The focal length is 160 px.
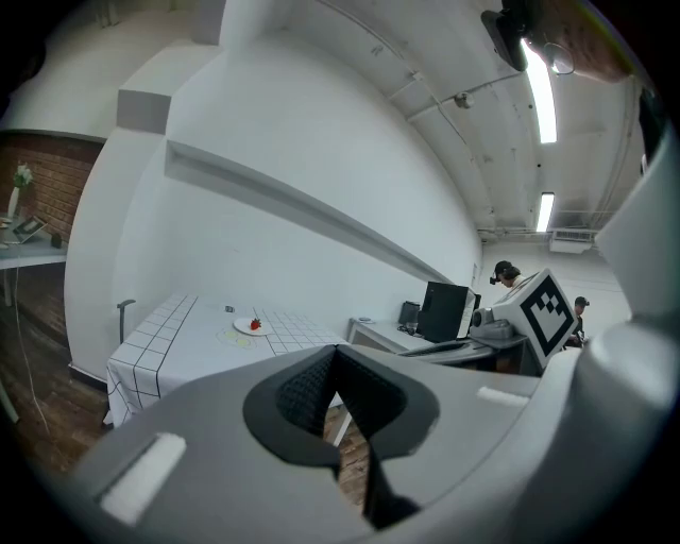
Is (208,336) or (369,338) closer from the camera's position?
(208,336)

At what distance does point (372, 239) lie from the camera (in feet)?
4.551

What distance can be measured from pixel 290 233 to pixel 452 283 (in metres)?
2.587

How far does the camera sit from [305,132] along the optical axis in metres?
0.818

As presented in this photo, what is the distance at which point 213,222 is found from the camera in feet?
2.406

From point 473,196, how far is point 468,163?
0.909m

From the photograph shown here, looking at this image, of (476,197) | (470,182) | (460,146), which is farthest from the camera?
(476,197)

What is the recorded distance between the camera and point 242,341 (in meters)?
0.452

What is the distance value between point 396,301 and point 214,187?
1.828 m

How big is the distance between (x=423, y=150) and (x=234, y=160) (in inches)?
84.17

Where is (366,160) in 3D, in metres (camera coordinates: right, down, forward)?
(0.209, -0.861, 1.109)

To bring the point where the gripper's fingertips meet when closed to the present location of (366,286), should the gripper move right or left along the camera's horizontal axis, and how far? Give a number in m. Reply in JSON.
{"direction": "right", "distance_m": 0.226}

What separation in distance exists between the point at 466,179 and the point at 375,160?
2159 mm

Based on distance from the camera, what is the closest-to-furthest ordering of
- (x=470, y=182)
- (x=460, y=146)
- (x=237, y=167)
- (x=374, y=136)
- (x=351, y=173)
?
(x=237, y=167), (x=351, y=173), (x=374, y=136), (x=460, y=146), (x=470, y=182)

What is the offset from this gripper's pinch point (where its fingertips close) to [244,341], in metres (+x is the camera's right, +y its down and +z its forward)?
(-0.319, 0.182, 0.348)

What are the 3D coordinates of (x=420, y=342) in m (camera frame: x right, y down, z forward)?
(0.602, 0.540, 1.062)

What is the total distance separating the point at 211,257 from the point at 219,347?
60.4 cm

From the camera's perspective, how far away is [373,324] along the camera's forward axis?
1.327m

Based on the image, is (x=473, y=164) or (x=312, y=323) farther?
(x=473, y=164)

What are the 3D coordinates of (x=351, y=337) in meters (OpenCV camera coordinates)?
(0.100, 0.569, 1.297)

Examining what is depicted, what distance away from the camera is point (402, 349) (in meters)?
0.926

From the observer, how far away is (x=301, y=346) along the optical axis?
1.859 ft

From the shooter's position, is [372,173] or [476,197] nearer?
[372,173]

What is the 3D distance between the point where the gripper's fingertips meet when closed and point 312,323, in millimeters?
844

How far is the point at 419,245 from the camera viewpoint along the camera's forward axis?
62.47 inches

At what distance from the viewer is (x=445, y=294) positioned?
113.8 cm

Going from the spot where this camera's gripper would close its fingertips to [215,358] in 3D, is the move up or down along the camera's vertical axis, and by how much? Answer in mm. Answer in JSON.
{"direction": "down", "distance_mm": 170}
